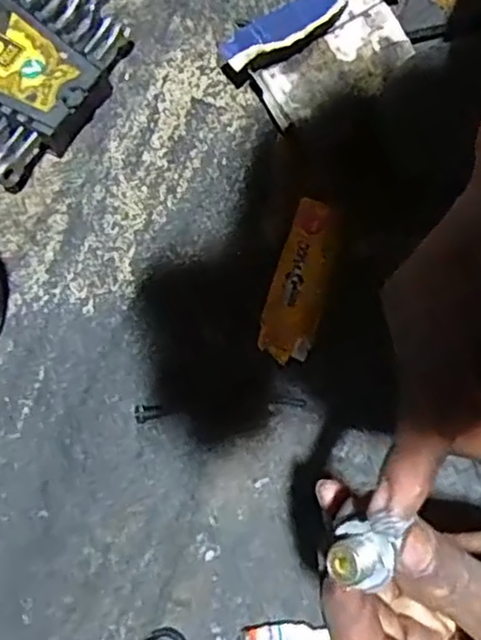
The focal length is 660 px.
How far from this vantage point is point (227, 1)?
46.7cm

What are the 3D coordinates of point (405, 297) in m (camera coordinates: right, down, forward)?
(0.061, -0.009, 0.249)

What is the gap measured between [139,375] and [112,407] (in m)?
0.026

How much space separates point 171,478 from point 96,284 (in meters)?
0.134

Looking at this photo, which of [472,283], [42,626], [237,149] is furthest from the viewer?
[237,149]

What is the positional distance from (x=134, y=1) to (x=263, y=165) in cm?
15.5

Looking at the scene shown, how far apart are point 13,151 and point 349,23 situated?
0.269m

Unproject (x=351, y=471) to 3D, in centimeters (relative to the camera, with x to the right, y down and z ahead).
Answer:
(7.2, 9.7, 44.8)

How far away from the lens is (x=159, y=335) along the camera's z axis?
0.438m

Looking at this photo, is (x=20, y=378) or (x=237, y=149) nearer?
(x=20, y=378)

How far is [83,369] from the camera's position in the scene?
0.418 metres

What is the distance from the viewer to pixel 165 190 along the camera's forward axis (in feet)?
1.443

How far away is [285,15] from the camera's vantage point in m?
0.436

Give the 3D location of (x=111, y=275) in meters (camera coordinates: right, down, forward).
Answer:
(-0.084, -0.030, 0.425)

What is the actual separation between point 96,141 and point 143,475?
0.729 feet

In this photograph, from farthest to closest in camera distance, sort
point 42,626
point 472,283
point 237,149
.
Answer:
point 237,149
point 42,626
point 472,283

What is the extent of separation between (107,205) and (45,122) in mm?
66

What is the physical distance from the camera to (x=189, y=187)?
445mm

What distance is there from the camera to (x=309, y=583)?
43.4 centimetres

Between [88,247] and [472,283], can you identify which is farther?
[88,247]

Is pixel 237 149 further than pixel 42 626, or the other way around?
pixel 237 149

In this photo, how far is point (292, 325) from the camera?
451 millimetres

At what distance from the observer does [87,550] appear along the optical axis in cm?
41.1
